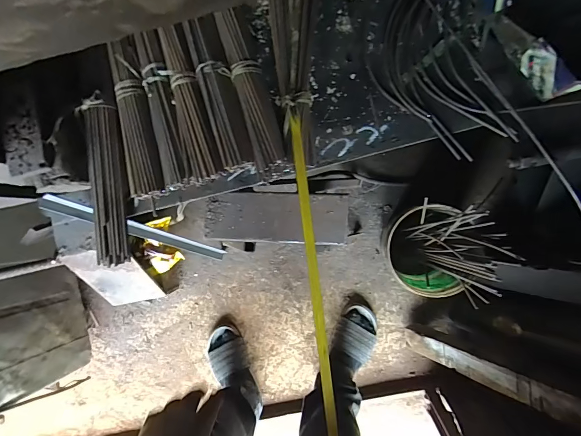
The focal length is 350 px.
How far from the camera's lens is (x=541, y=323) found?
0.690 metres

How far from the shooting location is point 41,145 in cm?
50.8

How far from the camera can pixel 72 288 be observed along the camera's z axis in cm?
95.3

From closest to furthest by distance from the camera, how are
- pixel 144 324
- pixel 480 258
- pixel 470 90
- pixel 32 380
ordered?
pixel 470 90 < pixel 480 258 < pixel 32 380 < pixel 144 324

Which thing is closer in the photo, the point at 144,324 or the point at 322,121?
the point at 322,121

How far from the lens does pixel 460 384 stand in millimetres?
826

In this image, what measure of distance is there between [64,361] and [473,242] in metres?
1.008

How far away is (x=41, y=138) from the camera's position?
0.506 meters

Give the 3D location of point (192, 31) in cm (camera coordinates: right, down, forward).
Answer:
(-15.4, -29.3, 54.4)

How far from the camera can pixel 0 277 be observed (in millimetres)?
676

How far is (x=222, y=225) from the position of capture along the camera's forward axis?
67.7 centimetres

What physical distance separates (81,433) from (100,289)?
52.4 centimetres

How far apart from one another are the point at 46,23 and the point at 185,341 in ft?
3.152

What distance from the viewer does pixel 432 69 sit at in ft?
1.744

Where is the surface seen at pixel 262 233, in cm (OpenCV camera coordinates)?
(-5.4, 2.9, 66.5)

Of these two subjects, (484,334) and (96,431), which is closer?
(484,334)

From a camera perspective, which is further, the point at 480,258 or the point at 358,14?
the point at 480,258

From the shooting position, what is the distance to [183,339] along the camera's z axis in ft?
3.251

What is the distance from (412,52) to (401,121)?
0.104 meters

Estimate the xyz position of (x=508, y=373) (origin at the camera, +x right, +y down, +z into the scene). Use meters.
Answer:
(0.408, 0.291, 0.648)

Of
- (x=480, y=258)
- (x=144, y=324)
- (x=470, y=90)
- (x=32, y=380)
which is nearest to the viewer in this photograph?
(x=470, y=90)

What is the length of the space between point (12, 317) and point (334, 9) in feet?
2.999

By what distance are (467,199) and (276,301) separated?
1.866 feet
